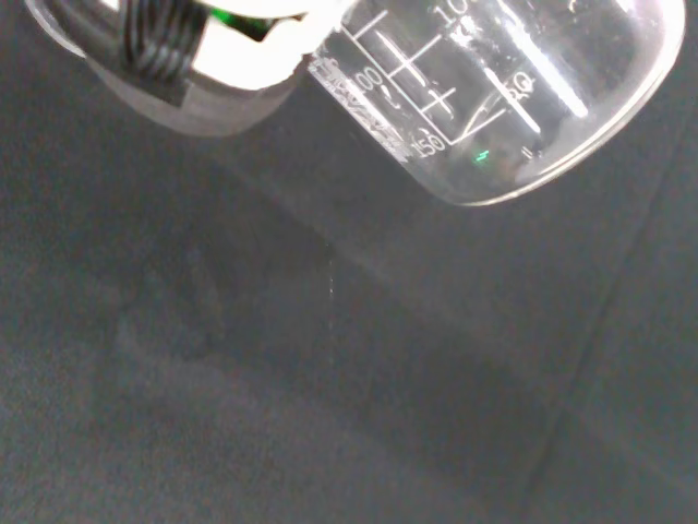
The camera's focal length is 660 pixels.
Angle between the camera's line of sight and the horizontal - 61°
